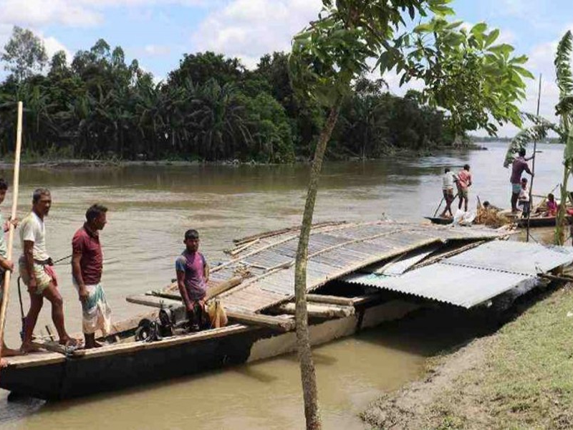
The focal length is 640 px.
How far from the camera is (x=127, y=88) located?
4942 centimetres

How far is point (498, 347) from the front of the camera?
6905 millimetres

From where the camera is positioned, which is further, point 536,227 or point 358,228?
point 536,227

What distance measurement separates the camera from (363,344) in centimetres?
829

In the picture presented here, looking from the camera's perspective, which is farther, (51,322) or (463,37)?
(51,322)

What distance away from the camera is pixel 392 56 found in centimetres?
336

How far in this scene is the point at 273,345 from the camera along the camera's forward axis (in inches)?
299

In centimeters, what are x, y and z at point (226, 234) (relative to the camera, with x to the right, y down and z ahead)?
(-166, 55, 1769)

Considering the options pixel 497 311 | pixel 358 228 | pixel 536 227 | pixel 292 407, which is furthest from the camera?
pixel 536 227

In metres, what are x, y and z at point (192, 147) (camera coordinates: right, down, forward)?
(-7.36, -5.23, 49.77)

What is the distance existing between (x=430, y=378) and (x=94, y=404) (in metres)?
3.38

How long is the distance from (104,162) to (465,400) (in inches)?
1681

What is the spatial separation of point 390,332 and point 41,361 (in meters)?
4.79

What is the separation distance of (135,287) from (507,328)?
6.62m

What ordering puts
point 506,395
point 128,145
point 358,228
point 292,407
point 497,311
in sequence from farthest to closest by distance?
point 128,145 → point 358,228 → point 497,311 → point 292,407 → point 506,395

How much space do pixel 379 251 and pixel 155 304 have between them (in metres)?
3.49

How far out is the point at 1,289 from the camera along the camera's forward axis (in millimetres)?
5471

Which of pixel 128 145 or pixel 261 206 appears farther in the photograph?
pixel 128 145

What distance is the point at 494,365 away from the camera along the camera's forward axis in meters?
6.24

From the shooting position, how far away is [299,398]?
6659 mm

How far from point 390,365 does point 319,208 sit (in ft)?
53.5

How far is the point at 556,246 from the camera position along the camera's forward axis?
10258 millimetres

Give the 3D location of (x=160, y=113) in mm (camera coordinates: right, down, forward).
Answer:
(-9359, -7549, 47489)
